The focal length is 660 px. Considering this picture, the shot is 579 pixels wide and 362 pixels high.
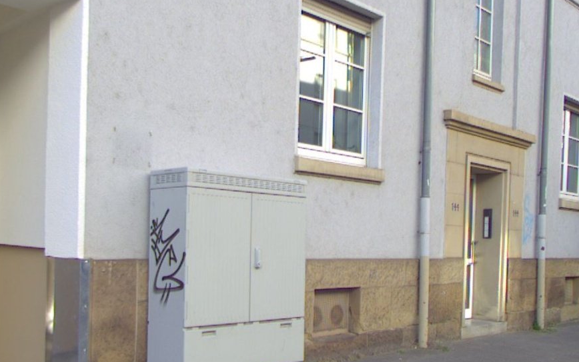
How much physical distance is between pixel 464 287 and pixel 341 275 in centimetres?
267

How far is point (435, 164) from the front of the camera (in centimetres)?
880

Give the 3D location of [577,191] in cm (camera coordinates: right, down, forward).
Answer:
(535, 22, 1282)

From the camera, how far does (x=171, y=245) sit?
207 inches

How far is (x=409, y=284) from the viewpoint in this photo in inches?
322

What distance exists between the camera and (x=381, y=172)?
7799 mm

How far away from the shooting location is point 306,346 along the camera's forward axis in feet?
22.2

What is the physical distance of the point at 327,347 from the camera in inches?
276

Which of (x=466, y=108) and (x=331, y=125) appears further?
(x=466, y=108)

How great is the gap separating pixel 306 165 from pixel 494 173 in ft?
15.2

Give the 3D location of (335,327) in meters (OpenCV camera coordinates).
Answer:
(0.52, 1.59, 7.36)

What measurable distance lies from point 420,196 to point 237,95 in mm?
3222

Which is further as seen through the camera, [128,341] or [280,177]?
[280,177]

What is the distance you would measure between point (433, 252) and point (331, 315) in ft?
6.68

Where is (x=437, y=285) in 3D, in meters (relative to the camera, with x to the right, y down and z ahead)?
(1.93, 1.31, 8.70)

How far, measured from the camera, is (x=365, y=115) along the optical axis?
26.3 feet

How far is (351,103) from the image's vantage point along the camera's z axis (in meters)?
8.35

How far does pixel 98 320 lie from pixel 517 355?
5.19 m

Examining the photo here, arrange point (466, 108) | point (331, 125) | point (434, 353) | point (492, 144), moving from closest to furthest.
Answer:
point (434, 353) < point (331, 125) < point (466, 108) < point (492, 144)

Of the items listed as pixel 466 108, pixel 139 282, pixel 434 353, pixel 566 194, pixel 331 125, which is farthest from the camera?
pixel 566 194

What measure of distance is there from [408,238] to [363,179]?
1150 mm

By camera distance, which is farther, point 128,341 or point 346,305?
point 346,305

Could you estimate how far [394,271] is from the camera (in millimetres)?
7979
